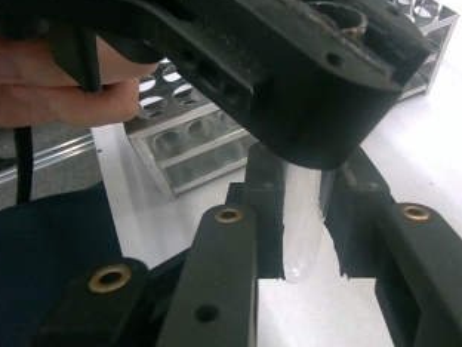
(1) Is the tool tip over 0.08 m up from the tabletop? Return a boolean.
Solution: true
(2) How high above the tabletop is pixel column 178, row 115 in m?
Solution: Pixel column 178, row 115 is 0.072 m above the tabletop.
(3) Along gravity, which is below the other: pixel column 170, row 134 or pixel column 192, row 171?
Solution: Of pixel column 170, row 134 and pixel column 192, row 171, pixel column 192, row 171 is lower.
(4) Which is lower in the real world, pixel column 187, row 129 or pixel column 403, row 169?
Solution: Of pixel column 187, row 129 and pixel column 403, row 169, pixel column 403, row 169 is lower.
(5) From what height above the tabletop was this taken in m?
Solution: The lens's height over the tabletop is 0.198 m.
